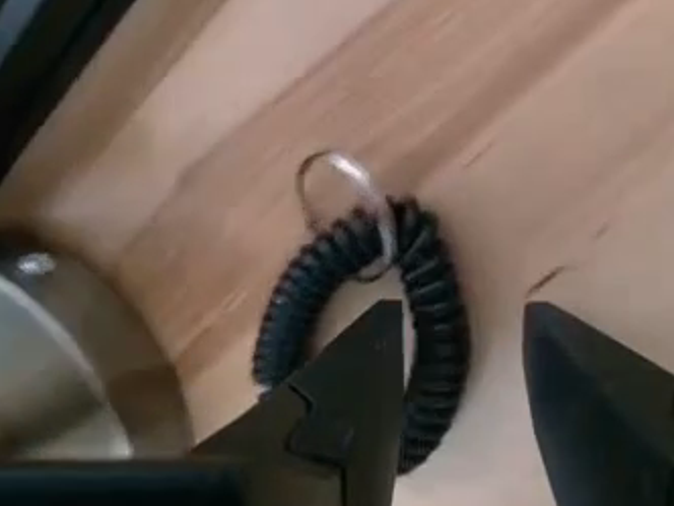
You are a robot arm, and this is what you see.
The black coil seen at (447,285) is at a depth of 11 cm.
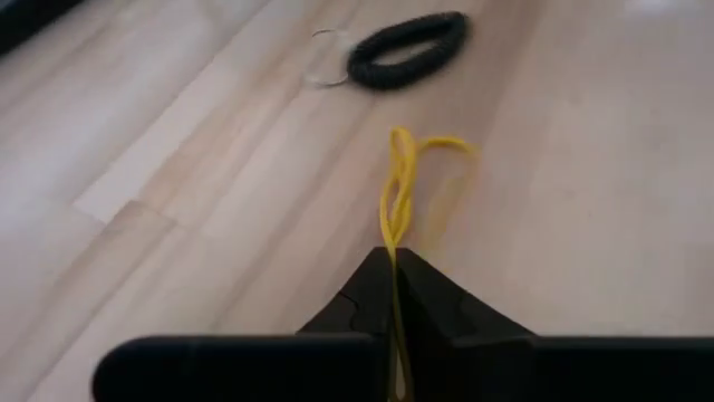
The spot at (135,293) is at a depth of 12 cm.
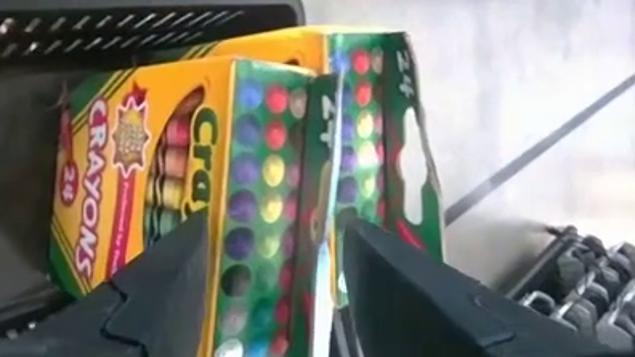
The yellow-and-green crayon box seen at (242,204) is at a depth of 11 cm.
